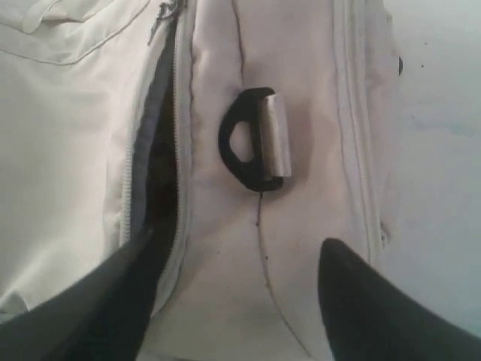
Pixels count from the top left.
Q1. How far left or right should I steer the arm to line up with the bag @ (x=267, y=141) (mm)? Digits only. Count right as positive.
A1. 16

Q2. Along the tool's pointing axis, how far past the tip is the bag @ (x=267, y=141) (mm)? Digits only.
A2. 78

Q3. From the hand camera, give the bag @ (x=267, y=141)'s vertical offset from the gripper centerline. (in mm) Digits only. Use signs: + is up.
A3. 19

